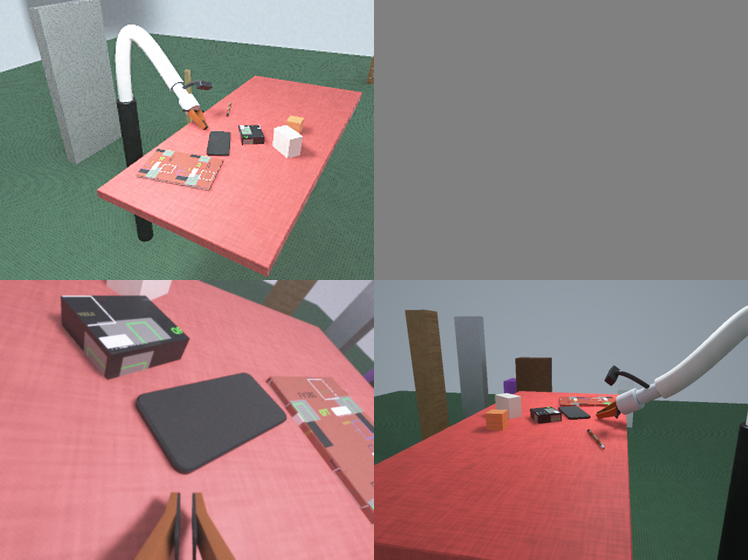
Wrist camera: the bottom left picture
### how far ahead along the gripper direction is the book seen at 333,431
A. 6.9 cm B. 13.5 cm
B.

### Where does the box seen at 122,332 sit laterally compared with the fingertips?
A. right 5.5 cm B. left 5.5 cm
B.

### What's the fingertip-to-target distance if the target is the phone seen at 208,418?
A. 8.3 cm B. 48.3 cm C. 14.9 cm D. 26.8 cm
A.

### Which side of the fingers is the book seen at 333,431 on, and how far over?
A. right 17.6 cm B. left 17.6 cm
A.

### image from the wrist: is it up or down to get on the box seen at 122,332
A. down B. up
B.

### fingertips to the box seen at 122,332, forward component along the gripper's pointing direction only?
A. 12.9 cm B. 4.5 cm C. 6.4 cm D. 9.1 cm
D.

